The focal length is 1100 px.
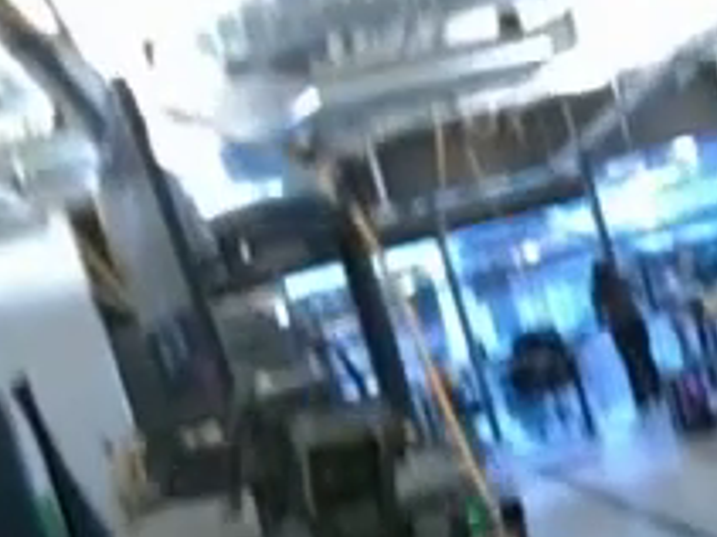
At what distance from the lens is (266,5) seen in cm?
547.0

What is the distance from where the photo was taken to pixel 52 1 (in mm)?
5255

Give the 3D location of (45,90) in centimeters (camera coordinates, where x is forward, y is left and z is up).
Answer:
(513.8, 128.1, 73.3)

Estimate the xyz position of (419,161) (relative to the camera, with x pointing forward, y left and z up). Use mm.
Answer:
(6452, -377, 598)

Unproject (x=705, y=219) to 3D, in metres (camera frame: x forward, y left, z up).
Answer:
(5.997, -1.936, 0.286)

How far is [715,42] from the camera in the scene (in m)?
5.972

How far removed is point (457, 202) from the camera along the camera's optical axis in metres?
6.388

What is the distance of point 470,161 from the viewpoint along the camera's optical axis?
6.382 m

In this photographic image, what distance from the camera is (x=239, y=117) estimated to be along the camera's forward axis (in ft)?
20.104

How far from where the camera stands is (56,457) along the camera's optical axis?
17.193 feet

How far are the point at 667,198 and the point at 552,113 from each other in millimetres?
810

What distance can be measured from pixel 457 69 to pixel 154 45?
1.520 m

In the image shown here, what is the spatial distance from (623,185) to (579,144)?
33.9cm

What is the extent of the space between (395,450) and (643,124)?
19.041 ft

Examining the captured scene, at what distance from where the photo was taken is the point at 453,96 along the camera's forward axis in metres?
6.129

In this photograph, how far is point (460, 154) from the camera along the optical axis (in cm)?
639.7
